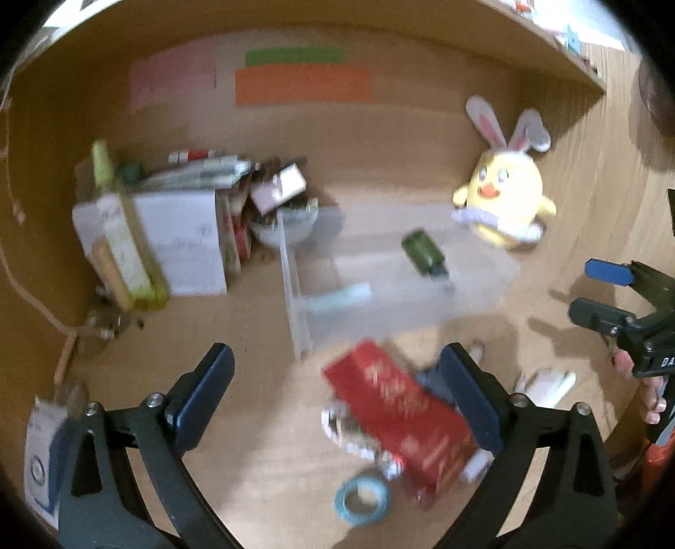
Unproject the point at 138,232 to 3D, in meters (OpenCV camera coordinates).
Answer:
(-0.229, -0.048, 0.231)

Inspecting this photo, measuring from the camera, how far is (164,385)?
7.88 inches

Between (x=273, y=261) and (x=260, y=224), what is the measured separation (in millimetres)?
58

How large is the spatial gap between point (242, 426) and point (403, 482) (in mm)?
140

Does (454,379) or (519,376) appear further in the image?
(519,376)

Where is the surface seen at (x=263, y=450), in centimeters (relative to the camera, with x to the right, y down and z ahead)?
(-6.0, 14.2, 16.8)

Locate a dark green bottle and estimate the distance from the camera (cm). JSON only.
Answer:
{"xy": [424, 254], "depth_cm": 31.8}

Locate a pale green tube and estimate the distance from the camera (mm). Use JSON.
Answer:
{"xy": [338, 296], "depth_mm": 204}

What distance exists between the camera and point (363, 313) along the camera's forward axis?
0.730 feet

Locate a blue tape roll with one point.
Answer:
(362, 498)

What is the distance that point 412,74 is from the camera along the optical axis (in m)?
0.32

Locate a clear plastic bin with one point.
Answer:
(485, 292)

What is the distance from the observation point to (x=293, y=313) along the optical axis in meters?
0.20

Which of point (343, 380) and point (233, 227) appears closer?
point (343, 380)

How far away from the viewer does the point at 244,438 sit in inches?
6.87

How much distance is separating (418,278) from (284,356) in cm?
20.7

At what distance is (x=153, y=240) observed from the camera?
252mm

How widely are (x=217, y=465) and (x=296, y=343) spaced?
0.13m

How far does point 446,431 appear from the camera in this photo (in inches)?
5.81

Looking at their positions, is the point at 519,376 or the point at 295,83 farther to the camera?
the point at 295,83

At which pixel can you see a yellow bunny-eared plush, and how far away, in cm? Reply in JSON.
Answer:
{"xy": [502, 207], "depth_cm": 35.2}

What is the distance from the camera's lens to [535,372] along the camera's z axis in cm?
21.7

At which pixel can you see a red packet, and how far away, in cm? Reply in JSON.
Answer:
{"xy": [401, 414], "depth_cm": 16.6}
